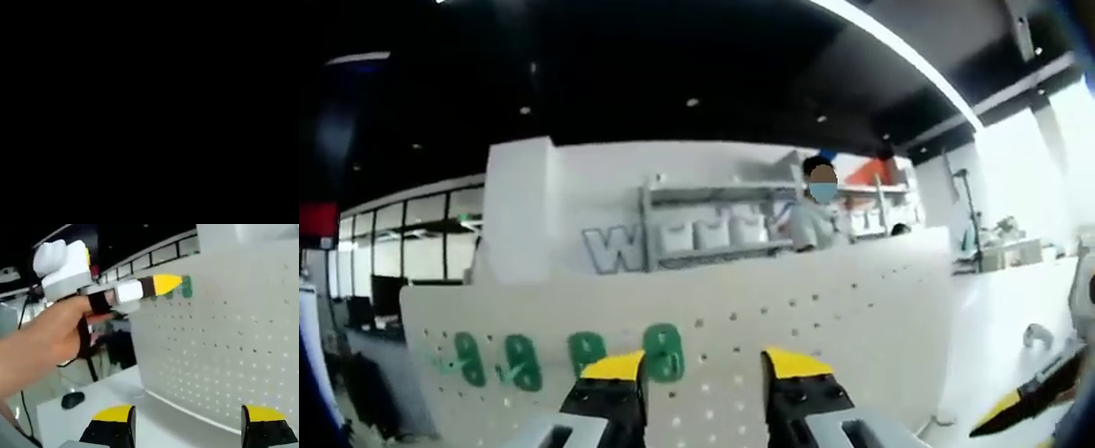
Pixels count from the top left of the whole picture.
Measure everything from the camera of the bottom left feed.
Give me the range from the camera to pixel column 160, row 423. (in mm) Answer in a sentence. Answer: In this image, the depth of pixel column 160, row 423 is roughly 394 millimetres.
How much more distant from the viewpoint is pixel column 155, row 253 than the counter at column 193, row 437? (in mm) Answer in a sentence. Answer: Relative to the camera, pixel column 155, row 253 is deeper than the counter at column 193, row 437 by 4147 millimetres.
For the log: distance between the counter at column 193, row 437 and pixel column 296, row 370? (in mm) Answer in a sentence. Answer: From the counter at column 193, row 437 to pixel column 296, row 370 it is 258 millimetres.
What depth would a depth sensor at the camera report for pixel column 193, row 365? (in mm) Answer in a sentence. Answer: Measured from the camera, pixel column 193, row 365 is 348 millimetres away.
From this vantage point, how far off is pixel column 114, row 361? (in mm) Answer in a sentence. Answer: Looking through the camera, pixel column 114, row 361 is about 3041 millimetres away.
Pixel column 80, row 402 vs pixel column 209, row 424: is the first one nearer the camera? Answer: no
